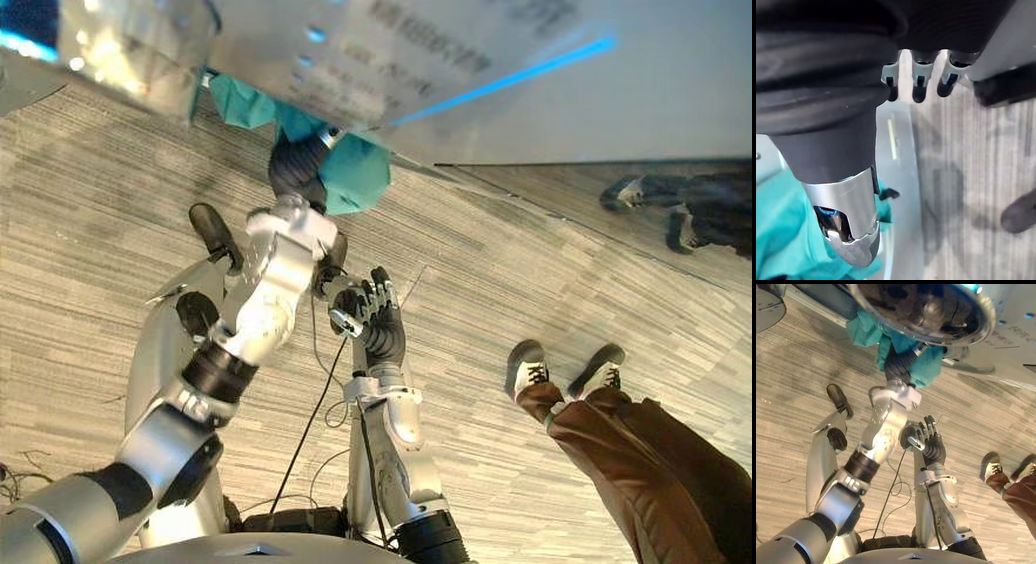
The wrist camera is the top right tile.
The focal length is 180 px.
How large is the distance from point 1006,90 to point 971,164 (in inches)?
12.57

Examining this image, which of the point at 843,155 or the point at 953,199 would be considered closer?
the point at 843,155

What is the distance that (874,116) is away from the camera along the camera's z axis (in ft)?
0.20

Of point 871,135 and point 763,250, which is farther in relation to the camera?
point 763,250

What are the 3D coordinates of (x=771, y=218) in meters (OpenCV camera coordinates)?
(-0.135, 0.085, 0.193)

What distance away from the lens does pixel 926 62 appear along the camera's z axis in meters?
0.11

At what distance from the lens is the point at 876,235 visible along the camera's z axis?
7.4 cm

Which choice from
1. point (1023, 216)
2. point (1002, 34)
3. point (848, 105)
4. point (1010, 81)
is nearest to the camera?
point (848, 105)

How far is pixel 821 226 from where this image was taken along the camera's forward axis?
64 millimetres

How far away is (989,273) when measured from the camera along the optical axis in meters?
0.47

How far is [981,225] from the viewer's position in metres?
0.47

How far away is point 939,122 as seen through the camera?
1.600 ft

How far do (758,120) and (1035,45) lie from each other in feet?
0.50

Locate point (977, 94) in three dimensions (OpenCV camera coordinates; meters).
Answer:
(0.092, -0.050, 0.202)

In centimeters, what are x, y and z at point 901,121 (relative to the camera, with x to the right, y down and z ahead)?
(1.6, -5.1, 49.1)

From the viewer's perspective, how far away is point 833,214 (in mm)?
60

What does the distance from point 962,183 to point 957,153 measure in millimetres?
84

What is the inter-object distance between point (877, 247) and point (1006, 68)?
166 millimetres

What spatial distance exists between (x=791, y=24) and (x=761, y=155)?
0.20m

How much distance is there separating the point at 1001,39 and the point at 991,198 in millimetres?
449

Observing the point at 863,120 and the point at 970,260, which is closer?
the point at 863,120

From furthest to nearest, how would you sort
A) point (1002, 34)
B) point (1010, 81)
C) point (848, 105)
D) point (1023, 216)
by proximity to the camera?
point (1023, 216), point (1010, 81), point (1002, 34), point (848, 105)

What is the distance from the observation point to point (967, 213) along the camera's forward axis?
1.582ft
